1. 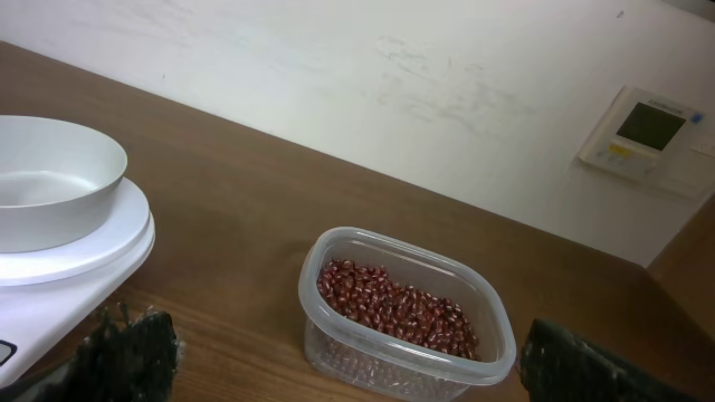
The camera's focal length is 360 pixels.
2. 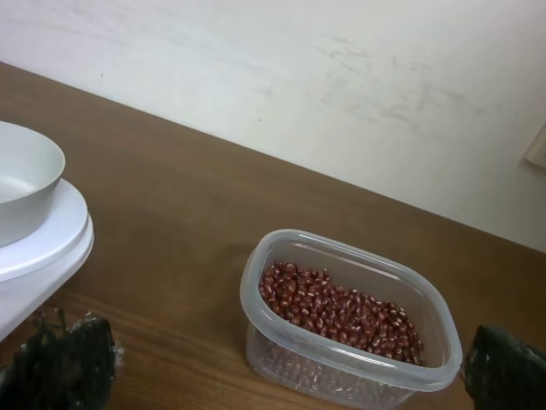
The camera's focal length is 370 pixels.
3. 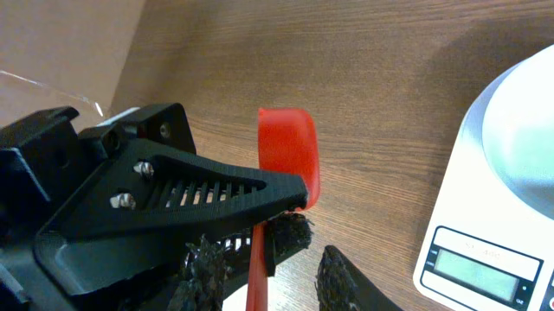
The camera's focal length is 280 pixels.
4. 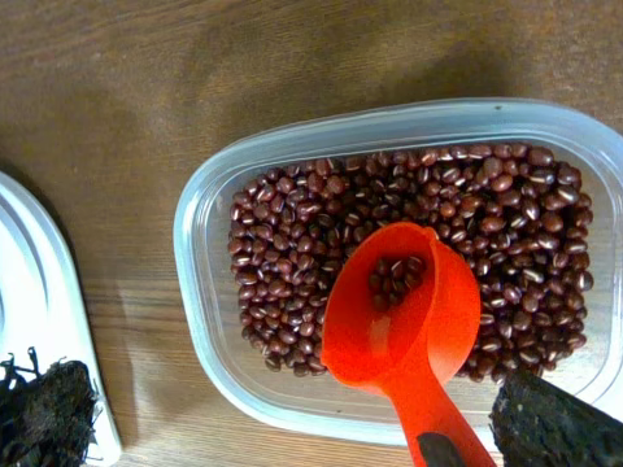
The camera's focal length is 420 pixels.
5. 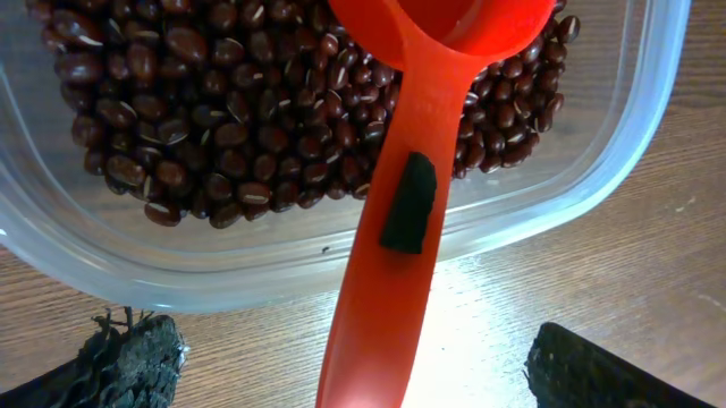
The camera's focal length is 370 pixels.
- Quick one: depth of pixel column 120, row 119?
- Somewhere near 7.8 centimetres.
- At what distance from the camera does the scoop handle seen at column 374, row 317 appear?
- The depth is 7.0 centimetres.
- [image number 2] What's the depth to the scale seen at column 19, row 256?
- Depth: 25.7 centimetres.
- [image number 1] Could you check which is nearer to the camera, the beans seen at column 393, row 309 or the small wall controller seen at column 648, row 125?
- Should be the beans.
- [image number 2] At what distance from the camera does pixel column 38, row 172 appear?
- Roughly 30.0 centimetres from the viewpoint.
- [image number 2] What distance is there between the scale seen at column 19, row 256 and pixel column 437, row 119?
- I get 54.6 centimetres.
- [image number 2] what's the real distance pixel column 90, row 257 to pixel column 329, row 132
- 40.0 centimetres or so.
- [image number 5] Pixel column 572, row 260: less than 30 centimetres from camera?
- yes
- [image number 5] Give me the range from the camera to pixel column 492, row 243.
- Its depth is about 9.4 centimetres.
